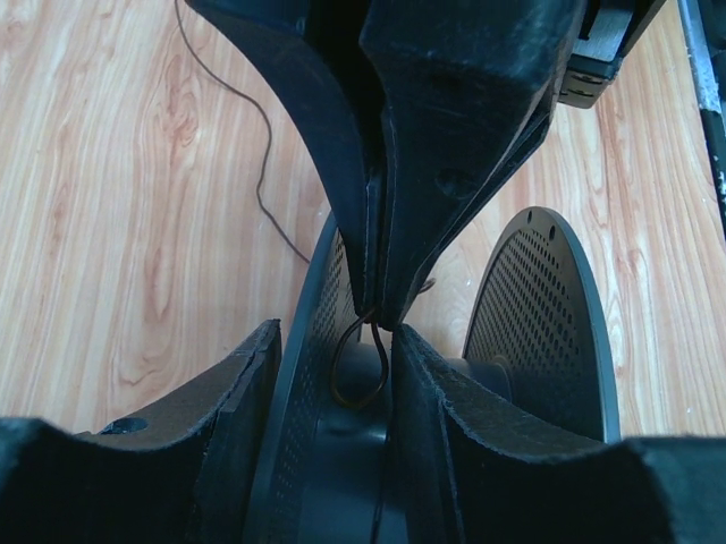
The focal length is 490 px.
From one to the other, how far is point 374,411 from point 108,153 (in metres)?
0.299

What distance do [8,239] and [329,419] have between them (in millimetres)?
303

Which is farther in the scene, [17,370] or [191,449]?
[17,370]

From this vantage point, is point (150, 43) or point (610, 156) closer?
point (610, 156)

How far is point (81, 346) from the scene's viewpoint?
11.93 inches

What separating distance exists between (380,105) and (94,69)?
0.373 m

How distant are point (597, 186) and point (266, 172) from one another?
222 mm

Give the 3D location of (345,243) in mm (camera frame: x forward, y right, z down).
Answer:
(131, -5, -8)

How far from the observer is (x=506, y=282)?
18.9cm

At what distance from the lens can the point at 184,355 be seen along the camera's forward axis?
0.300m

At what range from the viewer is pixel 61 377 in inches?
11.69

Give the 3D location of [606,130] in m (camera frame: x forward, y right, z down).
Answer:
(0.342, 0.166, -0.097)

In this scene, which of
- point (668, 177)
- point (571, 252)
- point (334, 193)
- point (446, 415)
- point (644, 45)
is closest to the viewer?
point (446, 415)

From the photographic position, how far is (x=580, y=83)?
0.108 meters

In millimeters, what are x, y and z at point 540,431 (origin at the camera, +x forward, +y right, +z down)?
(76, 27, 25)

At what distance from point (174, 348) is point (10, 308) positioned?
0.385ft

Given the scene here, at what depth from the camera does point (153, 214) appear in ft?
1.084

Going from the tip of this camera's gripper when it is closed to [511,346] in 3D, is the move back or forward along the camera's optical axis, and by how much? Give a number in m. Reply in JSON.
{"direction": "forward", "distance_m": 0.027}

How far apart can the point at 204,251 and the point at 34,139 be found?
6.50 inches

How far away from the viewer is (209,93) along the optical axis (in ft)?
1.181

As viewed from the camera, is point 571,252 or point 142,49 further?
point 142,49

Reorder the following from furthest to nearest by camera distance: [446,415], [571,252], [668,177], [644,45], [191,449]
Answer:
1. [644,45]
2. [668,177]
3. [571,252]
4. [446,415]
5. [191,449]

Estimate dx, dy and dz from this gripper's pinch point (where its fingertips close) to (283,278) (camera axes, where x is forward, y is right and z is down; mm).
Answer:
(166, -44, -15)

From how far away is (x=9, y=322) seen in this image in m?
0.308

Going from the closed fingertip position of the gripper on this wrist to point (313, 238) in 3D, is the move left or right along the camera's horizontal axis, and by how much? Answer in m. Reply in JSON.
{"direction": "left", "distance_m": 0.025}

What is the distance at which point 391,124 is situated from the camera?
0.084m

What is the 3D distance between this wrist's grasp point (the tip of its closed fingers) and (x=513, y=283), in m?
0.072
